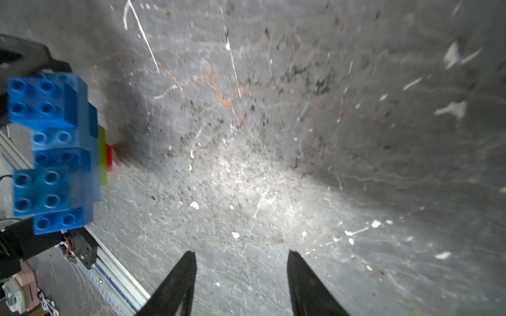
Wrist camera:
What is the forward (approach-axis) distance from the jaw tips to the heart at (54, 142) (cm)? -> Roughly 6.3 centimetres.
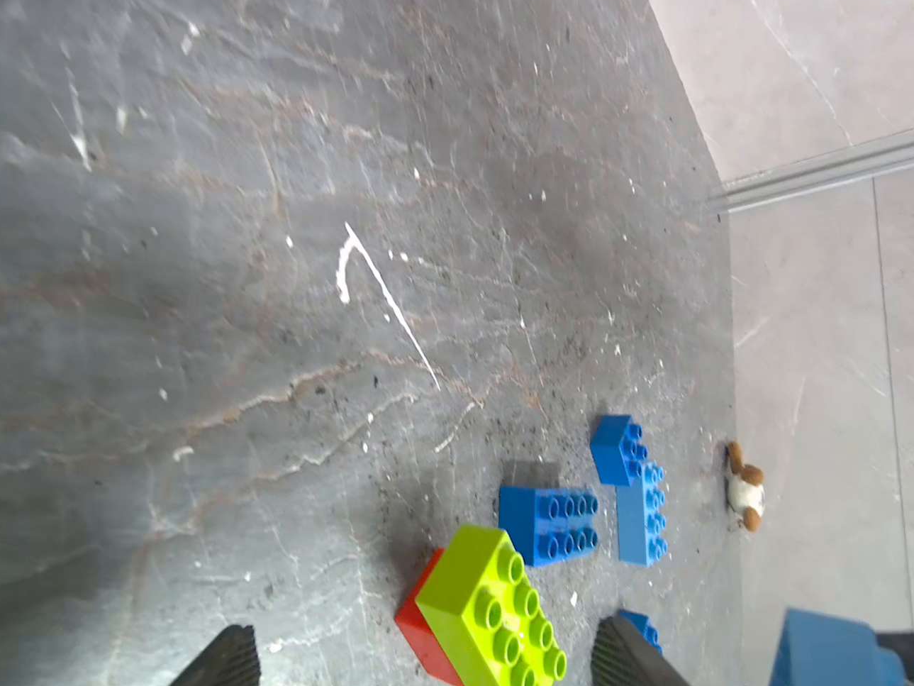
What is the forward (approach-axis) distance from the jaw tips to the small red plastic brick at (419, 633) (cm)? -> Roughly 4.9 centimetres.
